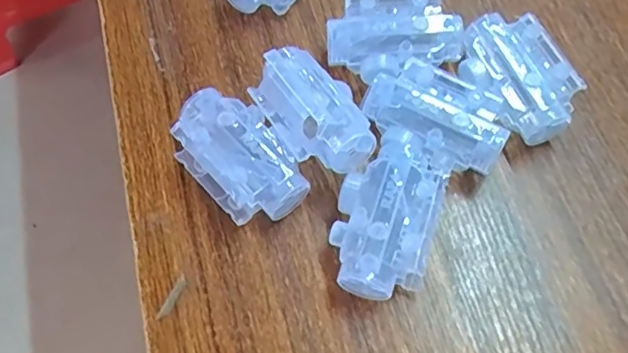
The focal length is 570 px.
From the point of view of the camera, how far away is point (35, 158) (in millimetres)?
1126

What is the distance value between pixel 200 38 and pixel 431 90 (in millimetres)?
132

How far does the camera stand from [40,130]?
1.115 metres

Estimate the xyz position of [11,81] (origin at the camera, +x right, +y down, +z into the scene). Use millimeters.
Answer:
(-602, -189, 1134)

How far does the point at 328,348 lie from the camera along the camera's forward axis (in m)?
0.250

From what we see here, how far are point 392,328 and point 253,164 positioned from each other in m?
0.096

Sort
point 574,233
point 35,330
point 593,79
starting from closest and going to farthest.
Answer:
1. point 574,233
2. point 593,79
3. point 35,330

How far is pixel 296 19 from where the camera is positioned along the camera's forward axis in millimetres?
325

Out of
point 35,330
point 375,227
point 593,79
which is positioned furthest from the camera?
point 35,330

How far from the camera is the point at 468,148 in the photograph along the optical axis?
0.268 meters

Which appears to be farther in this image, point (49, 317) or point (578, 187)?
point (49, 317)

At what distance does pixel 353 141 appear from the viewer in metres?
0.254

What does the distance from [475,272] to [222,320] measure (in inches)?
4.64

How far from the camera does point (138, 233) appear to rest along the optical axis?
0.272 metres

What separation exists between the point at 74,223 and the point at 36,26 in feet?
1.214

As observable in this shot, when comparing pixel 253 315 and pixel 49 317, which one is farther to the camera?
pixel 49 317

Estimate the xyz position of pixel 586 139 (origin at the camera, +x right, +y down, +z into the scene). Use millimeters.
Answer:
(140, -19, 293)

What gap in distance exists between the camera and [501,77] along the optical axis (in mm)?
286

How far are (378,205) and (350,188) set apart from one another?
0.70 inches

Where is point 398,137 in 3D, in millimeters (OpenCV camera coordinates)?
(40, -18, 271)

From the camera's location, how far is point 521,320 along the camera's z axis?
25.5 centimetres

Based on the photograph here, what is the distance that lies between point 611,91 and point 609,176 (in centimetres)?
5.1
